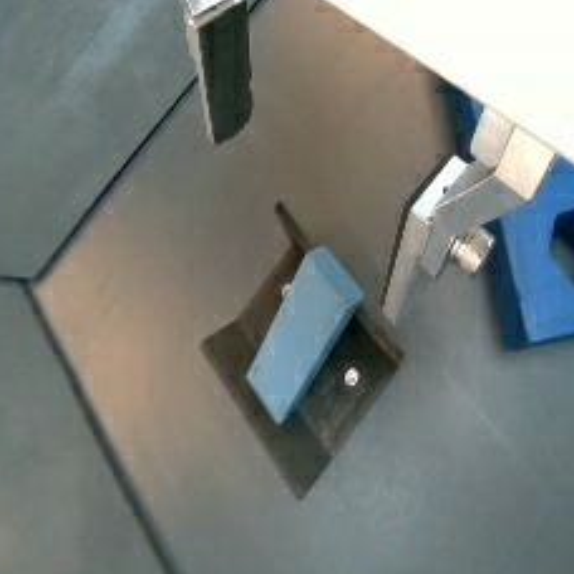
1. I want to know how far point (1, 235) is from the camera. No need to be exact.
15 in
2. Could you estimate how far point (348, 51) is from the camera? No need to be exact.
15 in
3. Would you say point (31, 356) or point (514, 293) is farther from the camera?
point (31, 356)
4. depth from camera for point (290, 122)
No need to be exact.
15 in
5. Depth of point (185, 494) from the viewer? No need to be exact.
13 in
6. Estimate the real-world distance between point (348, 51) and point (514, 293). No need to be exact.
9 in
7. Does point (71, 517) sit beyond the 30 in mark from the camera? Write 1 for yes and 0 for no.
0
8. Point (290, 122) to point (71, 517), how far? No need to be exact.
13 in
